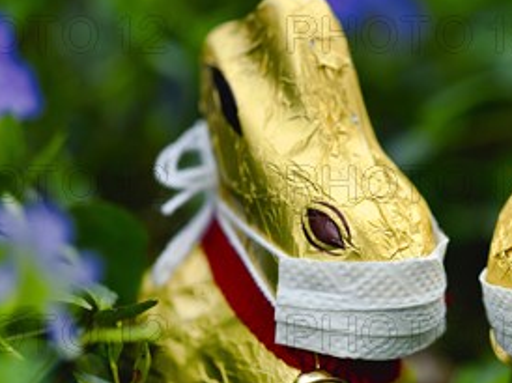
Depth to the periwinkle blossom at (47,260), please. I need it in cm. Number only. 37.0
